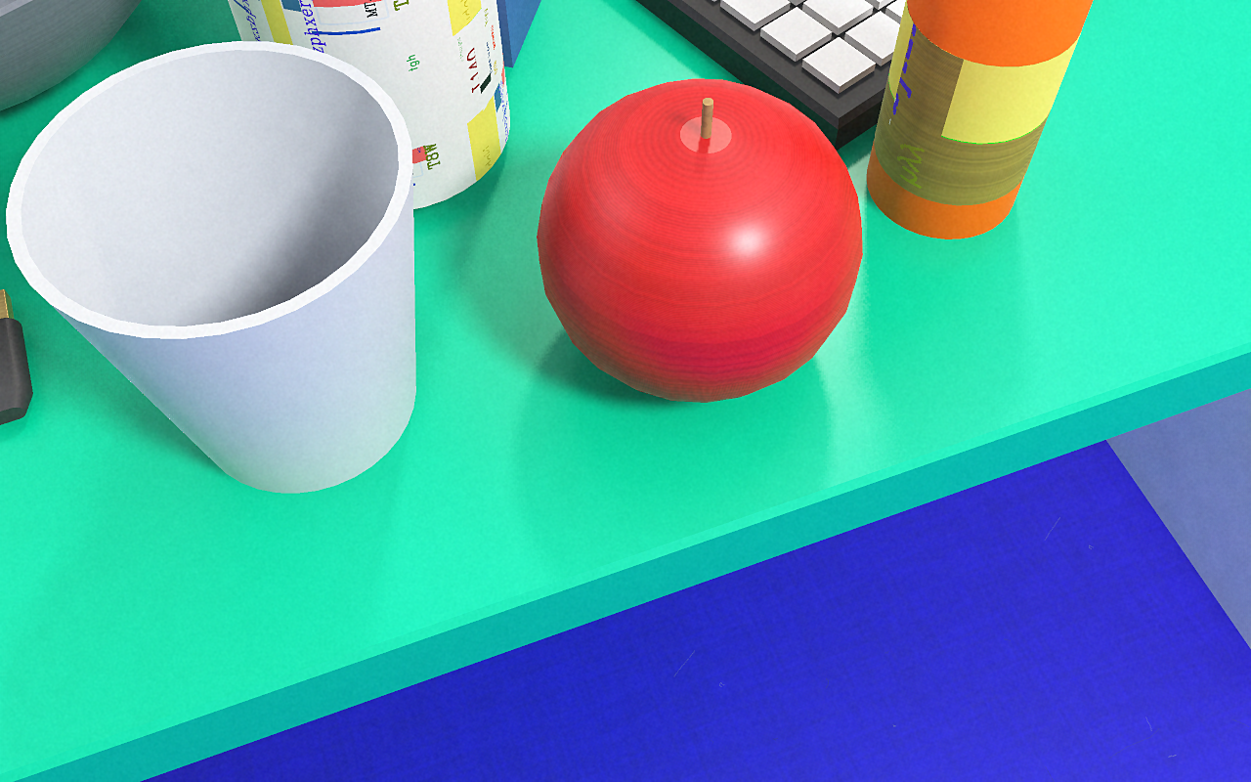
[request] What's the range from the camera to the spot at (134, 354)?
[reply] 9.5in
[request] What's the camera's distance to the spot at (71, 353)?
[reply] 13.2in
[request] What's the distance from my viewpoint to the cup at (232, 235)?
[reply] 12.3in
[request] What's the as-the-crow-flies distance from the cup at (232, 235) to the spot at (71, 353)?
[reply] 2.6in
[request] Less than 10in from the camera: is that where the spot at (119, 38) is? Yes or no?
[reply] no
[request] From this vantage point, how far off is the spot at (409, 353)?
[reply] 11.7in
